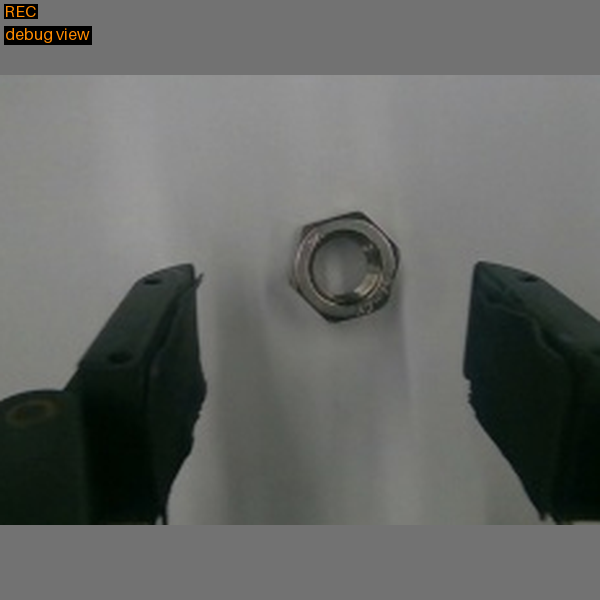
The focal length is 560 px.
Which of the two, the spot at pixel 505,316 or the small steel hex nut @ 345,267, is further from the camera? The small steel hex nut @ 345,267.
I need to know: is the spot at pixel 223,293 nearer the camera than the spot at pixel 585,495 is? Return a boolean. False
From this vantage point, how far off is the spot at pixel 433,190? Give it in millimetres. 120 millimeters.
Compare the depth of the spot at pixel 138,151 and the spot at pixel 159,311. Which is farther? The spot at pixel 138,151.
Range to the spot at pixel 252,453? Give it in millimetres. 124 millimeters.
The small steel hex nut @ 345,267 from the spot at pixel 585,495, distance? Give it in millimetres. 62 millimeters.
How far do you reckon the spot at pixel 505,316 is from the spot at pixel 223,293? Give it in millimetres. 59 millimeters.
